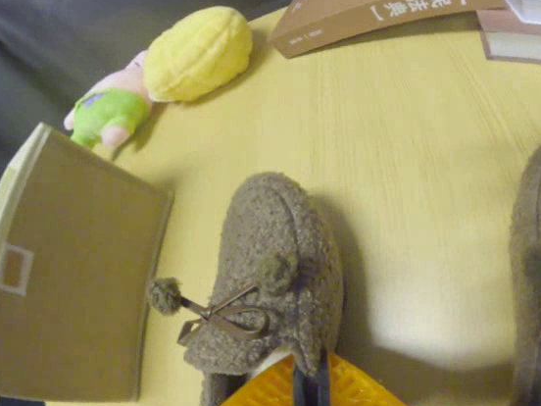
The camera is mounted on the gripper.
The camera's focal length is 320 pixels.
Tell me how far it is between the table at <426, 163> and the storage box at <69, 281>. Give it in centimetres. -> Roughly 31.1cm.
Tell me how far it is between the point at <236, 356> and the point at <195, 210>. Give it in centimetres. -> Roughly 22.7cm.
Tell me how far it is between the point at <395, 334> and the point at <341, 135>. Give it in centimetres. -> Roughly 18.9cm.
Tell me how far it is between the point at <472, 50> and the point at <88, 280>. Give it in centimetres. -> Roughly 42.6cm.
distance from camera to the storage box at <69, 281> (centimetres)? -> Roughly 23.2cm.
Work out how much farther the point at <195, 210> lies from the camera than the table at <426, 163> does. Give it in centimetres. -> Roughly 11.5cm.
